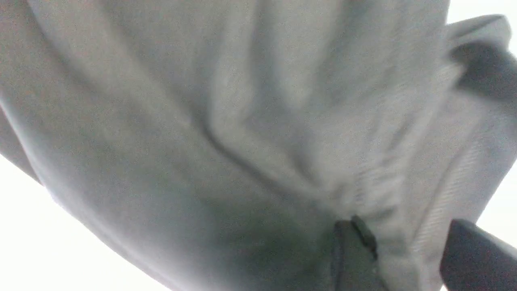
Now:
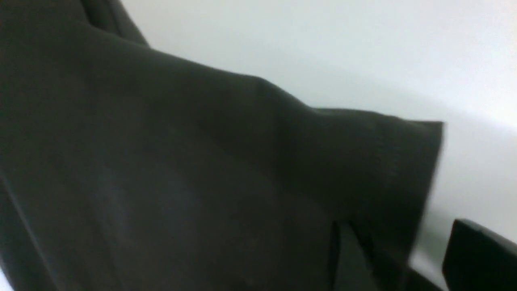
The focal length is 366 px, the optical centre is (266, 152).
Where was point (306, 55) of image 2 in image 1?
out of view
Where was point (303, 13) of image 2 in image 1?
out of view
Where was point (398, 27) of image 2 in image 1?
out of view
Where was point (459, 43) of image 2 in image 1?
out of view
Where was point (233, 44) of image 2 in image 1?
out of view
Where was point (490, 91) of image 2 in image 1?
out of view
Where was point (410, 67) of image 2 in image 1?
out of view
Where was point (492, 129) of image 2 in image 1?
out of view
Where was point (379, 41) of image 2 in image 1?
out of view
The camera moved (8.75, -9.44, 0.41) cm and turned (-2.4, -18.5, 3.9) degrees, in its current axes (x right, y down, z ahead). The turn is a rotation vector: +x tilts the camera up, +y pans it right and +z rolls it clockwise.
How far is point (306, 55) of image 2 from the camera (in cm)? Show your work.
Same point in image 1: out of view, so can't triangulate
Estimated depth ≈ 16.4 cm
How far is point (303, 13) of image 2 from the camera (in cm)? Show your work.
Same point in image 1: out of view, so can't triangulate
Estimated depth ≈ 16.6 cm
